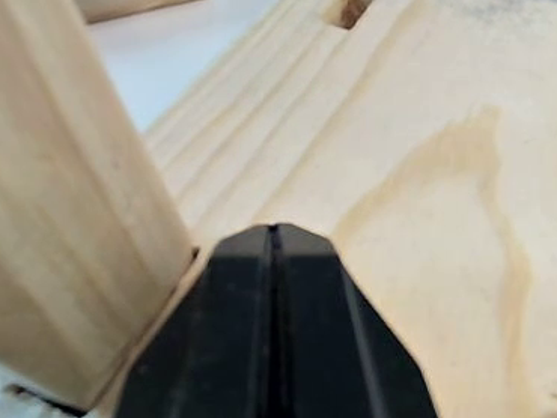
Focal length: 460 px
Give the depth of the spot at (456, 45) relative to the camera. Answer: 15.7 cm
how far between the spot at (456, 45) and the spot at (107, 390) Answer: 14.6 cm
I want the one farther from the camera, the spot at (107, 390) or the spot at (175, 187). Answer: the spot at (175, 187)
